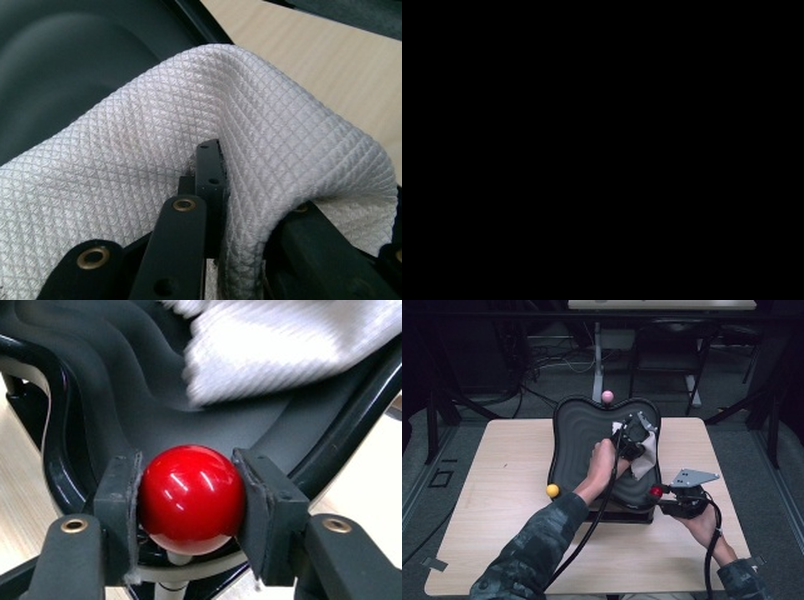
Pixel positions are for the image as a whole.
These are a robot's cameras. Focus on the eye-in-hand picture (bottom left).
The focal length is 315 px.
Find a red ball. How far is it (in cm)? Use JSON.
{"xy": [190, 498], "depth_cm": 8.0}
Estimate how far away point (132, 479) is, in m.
0.084
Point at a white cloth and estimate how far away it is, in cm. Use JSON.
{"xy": [294, 338], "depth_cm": 14.6}
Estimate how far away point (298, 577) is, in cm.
7.0
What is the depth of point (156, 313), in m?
0.205
